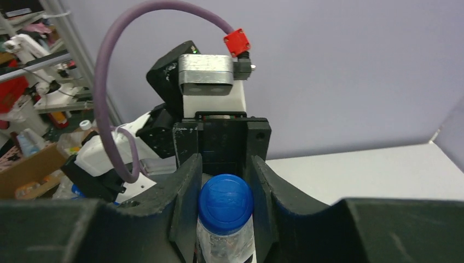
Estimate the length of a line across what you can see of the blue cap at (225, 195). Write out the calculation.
True span ≈ 3.1 cm
Endpoints: (225, 173), (225, 234)
Span in the image = 234 - 173 = 61 px
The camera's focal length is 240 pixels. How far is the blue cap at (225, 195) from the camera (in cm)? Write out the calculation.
Distance from the camera = focal length * true span / span in the image = 240 * 3.1 / 61 = 12.2 cm
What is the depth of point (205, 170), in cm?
24.3
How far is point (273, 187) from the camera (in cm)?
9.3
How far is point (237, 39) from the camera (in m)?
0.194
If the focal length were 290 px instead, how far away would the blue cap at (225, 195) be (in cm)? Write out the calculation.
Distance from the camera = focal length * true span / span in the image = 290 * 3.1 / 61 = 14.7 cm
